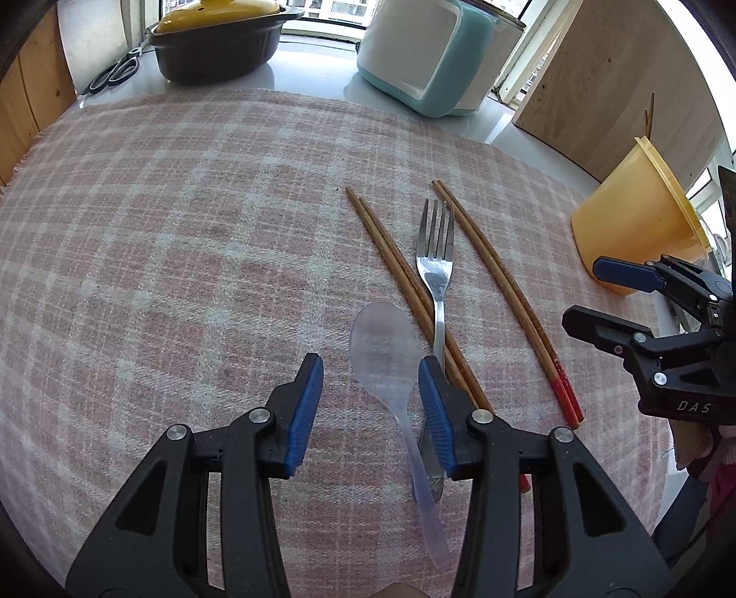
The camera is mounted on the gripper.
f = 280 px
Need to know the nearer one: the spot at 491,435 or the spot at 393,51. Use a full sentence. Measured from the camera, the closer of the spot at 491,435 and the spot at 393,51 is the spot at 491,435.
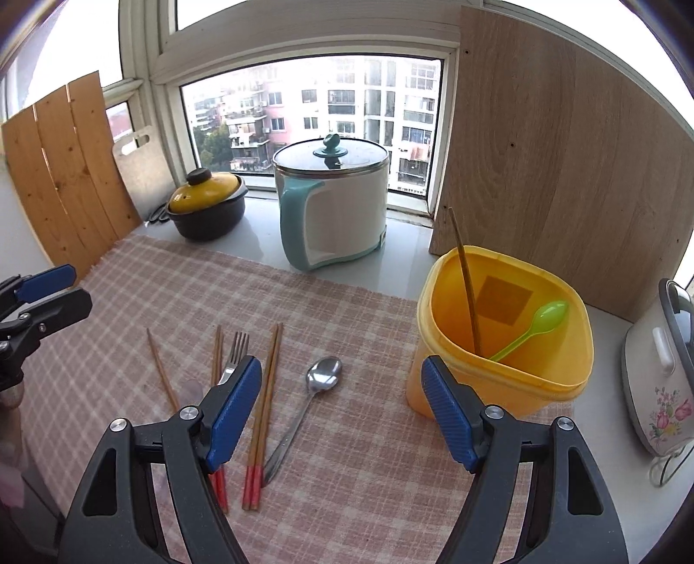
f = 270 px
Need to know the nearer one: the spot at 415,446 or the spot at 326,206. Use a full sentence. Measured from the camera, the closer of the spot at 415,446 and the spot at 326,206 is the spot at 415,446.
